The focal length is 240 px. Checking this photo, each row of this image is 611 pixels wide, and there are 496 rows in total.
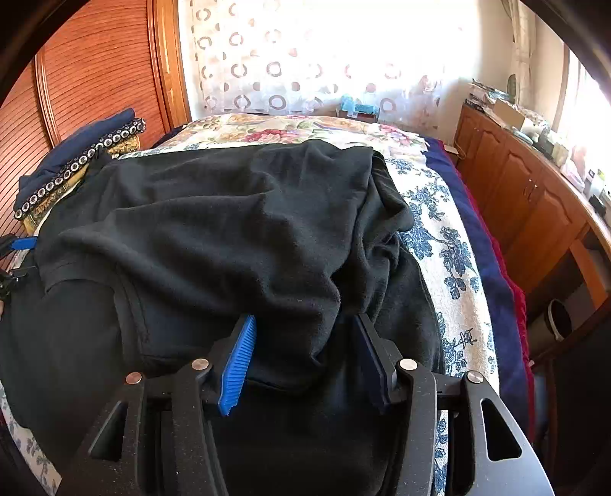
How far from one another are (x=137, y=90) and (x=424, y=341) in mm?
1415

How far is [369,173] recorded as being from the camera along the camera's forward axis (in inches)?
6.84

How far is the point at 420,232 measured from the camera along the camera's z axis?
0.568 feet

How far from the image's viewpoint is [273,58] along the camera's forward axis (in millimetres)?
1381

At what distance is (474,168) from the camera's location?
1.301 meters

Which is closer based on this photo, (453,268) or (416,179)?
(453,268)

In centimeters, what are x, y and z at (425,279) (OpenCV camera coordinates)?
(8.1, 1.3, 14.5)

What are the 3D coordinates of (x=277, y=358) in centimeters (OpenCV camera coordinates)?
(-1.3, 4.6, 10.6)

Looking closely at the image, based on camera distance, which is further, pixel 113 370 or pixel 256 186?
pixel 256 186

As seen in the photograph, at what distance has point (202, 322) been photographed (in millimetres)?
120

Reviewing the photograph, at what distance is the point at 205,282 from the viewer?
0.128 m

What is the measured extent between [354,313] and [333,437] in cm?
6.2

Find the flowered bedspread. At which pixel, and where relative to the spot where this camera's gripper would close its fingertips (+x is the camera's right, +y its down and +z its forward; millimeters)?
(447, 244), offset (113, -49, 36)

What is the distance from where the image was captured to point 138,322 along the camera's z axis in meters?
0.114

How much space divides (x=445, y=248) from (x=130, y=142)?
0.539 m

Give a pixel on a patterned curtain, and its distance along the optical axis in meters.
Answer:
(290, 65), 1.417 meters

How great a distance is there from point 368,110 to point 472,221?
1.390 meters

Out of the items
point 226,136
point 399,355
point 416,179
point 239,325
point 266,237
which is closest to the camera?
point 399,355

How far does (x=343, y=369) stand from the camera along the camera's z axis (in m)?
0.100
